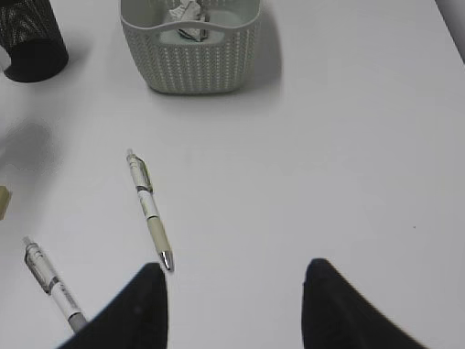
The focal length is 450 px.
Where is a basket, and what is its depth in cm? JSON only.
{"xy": [192, 45], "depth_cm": 44.6}
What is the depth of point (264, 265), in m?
0.39
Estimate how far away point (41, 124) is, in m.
0.49
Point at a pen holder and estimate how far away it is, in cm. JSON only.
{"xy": [17, 38], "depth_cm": 49.2}
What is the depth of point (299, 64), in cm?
55.0
